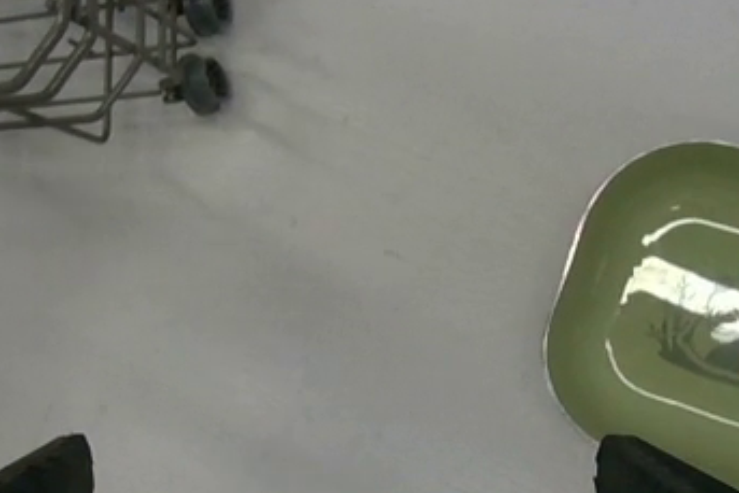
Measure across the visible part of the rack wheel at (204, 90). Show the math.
Real size ≈ 3.2 cm
Endpoints: (204, 57), (204, 115)
Size in the image = 115 − 57 = 58 px
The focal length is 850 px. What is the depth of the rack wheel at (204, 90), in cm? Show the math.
Distance from the camera = focal length × real size ÷ size in the image = 850 × 3.2 ÷ 58 = 46.9 cm
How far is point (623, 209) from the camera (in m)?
0.391
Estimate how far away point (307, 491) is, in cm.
47.7
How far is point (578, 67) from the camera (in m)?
0.441
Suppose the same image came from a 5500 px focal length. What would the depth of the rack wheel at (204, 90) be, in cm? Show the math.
Distance from the camera = focal length × real size ÷ size in the image = 5500 × 3.2 ÷ 58 = 303.4 cm
